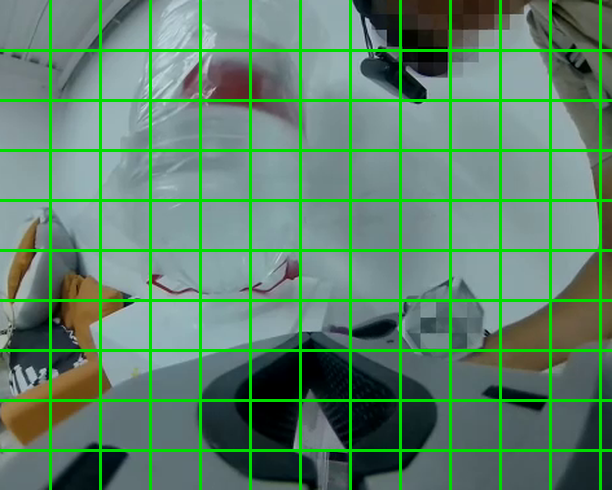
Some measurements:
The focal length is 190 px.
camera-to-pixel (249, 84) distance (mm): 163
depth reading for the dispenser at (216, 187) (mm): 168
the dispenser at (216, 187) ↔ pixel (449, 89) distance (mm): 568
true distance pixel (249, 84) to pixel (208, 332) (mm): 277
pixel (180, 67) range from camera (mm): 137
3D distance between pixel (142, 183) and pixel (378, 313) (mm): 503
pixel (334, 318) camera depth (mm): 478
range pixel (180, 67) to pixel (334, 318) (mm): 541
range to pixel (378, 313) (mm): 451
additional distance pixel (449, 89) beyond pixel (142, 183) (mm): 175
